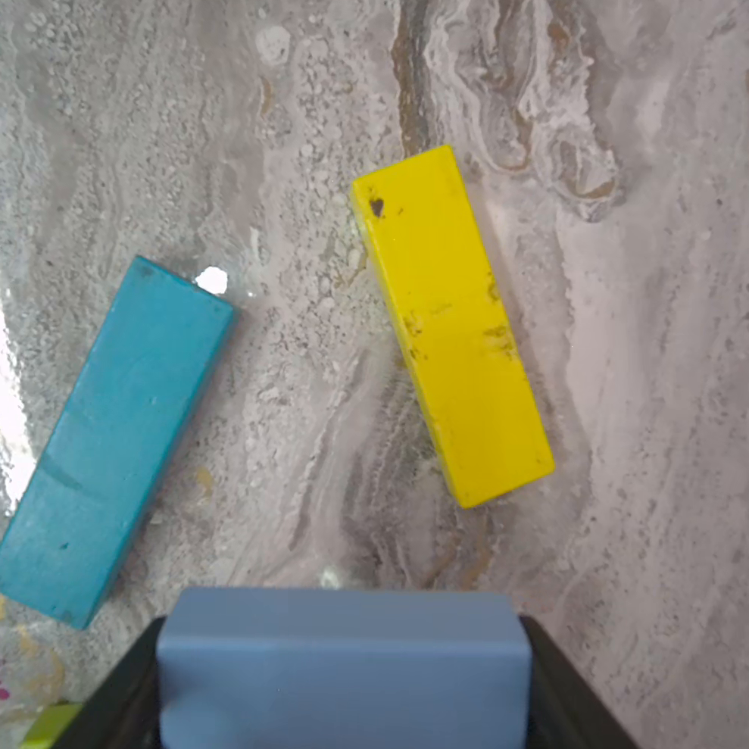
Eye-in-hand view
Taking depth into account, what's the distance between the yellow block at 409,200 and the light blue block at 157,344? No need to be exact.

75 millimetres

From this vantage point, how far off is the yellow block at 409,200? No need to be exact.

136 millimetres

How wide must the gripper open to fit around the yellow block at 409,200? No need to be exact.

30 millimetres

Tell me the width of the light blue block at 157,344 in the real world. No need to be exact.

29 millimetres

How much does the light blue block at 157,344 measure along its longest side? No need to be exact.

89 millimetres

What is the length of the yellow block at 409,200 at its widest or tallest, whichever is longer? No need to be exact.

88 millimetres

